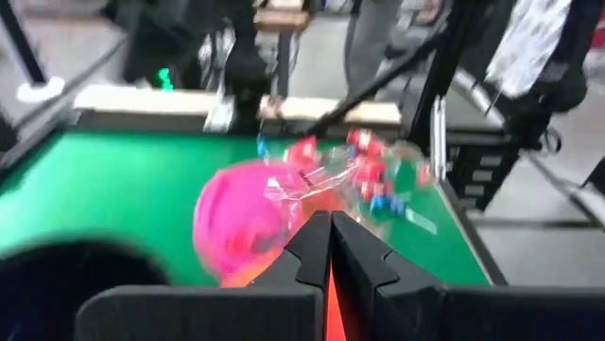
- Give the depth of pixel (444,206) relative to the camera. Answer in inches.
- 20.0 inches
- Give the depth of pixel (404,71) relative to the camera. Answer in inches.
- 22.1 inches
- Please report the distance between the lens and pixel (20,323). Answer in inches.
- 10.2 inches
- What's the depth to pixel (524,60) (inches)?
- 94.0 inches
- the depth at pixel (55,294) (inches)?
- 10.5 inches
